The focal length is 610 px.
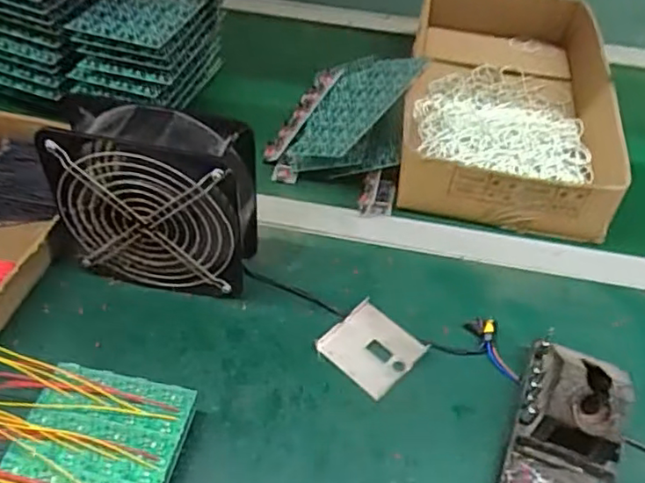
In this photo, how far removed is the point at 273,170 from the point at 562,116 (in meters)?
0.370

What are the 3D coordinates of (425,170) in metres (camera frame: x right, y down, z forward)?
(0.098, -0.067, 0.580)

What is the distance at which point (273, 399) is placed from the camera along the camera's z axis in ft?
1.507

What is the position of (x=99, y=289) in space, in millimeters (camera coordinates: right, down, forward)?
(-194, 42, 532)

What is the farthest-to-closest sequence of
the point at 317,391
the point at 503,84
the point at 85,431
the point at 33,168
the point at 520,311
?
the point at 503,84 > the point at 33,168 > the point at 520,311 > the point at 317,391 > the point at 85,431

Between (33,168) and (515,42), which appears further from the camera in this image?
(515,42)

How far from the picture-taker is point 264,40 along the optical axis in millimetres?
984

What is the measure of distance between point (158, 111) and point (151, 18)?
0.246m

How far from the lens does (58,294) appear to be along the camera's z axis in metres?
0.523

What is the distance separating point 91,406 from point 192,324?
10.9 cm

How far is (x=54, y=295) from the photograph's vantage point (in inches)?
20.56

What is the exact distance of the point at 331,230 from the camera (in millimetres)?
594

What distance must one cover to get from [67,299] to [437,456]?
12.87 inches

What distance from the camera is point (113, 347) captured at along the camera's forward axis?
0.491 metres

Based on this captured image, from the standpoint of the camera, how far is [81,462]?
1.283ft

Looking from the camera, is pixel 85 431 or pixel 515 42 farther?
pixel 515 42

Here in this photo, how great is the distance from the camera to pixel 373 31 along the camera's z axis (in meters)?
0.922

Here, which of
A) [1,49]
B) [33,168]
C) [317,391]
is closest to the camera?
[317,391]

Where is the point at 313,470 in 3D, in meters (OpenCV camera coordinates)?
(-0.006, 0.158, 0.423)

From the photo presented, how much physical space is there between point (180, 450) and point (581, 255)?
1.327 ft

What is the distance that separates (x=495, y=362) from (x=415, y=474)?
0.121 metres

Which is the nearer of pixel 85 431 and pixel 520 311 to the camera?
pixel 85 431

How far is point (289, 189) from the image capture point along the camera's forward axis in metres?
0.647
